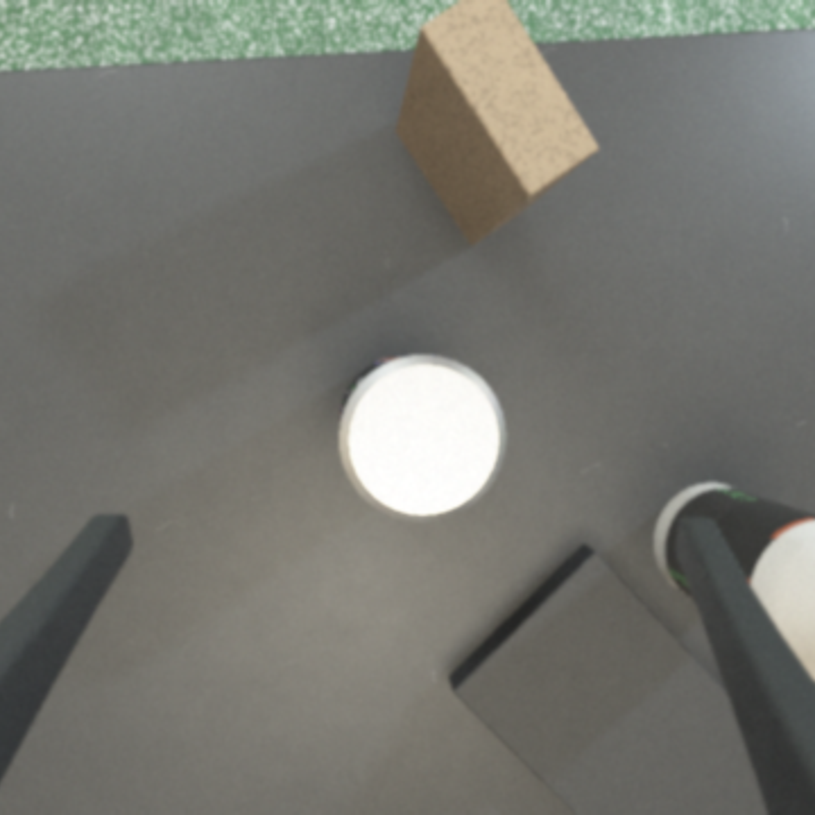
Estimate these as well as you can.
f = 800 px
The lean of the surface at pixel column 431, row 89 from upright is 0°.
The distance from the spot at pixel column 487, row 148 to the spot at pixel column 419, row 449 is 12 cm.
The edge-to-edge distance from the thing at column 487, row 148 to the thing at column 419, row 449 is 7 cm.
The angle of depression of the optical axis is 84°.
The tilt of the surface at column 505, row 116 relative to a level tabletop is 0°.
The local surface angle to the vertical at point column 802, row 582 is 29°.
